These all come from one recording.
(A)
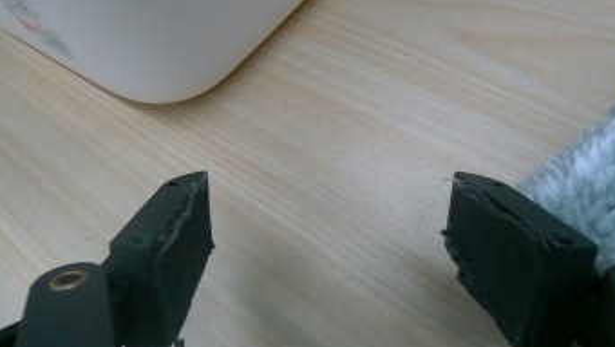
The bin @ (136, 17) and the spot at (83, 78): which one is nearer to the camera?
The bin @ (136, 17).
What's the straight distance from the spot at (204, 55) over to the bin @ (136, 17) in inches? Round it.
1 inch.
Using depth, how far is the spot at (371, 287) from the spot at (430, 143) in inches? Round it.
2 inches.
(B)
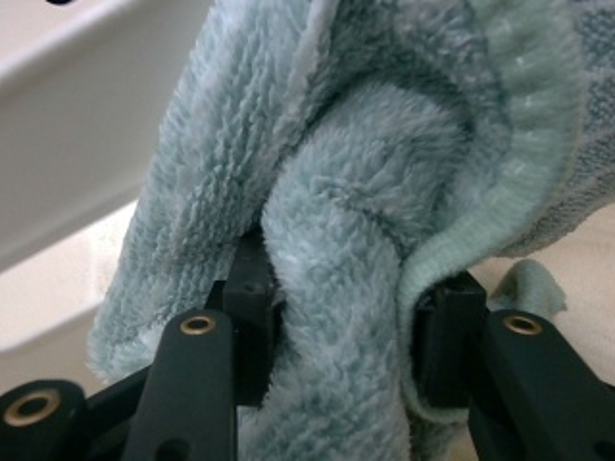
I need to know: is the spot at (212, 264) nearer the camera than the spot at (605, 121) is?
No.
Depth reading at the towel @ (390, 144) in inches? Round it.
3 inches.
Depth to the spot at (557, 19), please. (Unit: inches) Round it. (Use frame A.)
6 inches.
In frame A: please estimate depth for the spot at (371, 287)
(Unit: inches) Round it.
4 inches.
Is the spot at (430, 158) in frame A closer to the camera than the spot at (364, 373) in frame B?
No.
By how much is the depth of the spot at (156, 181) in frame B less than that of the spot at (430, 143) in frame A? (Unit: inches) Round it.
2 inches.
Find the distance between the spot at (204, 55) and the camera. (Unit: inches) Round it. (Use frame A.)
5 inches.
